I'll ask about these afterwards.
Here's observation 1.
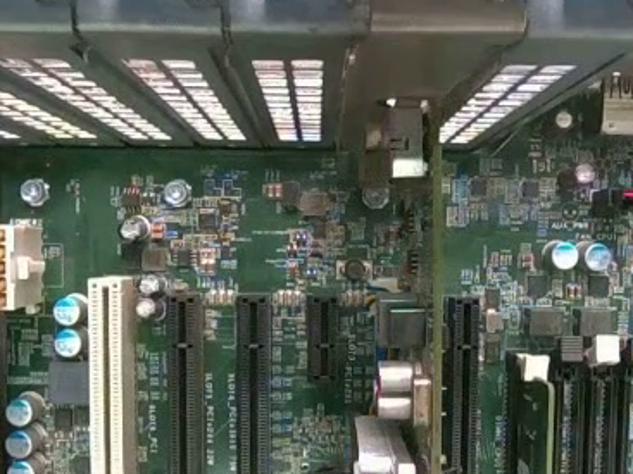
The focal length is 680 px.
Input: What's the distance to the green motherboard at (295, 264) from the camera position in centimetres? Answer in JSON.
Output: {"value_cm": 20.4}
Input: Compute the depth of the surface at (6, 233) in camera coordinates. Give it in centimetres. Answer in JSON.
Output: {"value_cm": 18.2}
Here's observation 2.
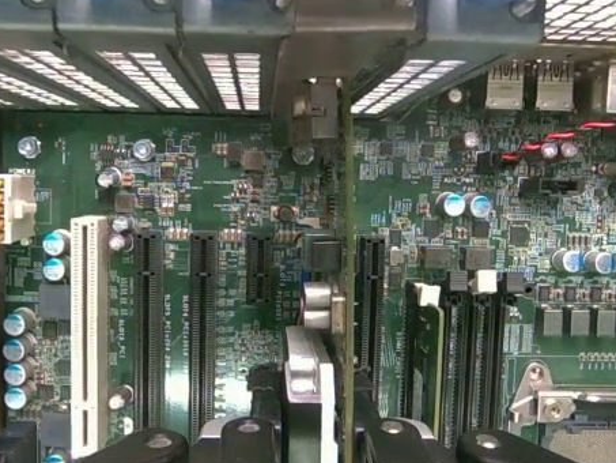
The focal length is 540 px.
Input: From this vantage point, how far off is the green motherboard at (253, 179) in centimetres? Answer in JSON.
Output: {"value_cm": 19.9}
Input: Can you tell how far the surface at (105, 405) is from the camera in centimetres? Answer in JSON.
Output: {"value_cm": 19.5}
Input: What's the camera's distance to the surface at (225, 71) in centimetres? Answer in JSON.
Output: {"value_cm": 11.9}
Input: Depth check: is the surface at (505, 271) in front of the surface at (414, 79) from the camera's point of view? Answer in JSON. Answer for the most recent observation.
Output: {"value": false}
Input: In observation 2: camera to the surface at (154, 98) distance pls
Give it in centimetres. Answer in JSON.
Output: {"value_cm": 16.2}
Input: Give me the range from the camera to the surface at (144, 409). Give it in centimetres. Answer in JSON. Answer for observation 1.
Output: {"value_cm": 20.3}
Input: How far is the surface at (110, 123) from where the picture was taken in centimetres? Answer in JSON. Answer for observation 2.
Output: {"value_cm": 19.2}
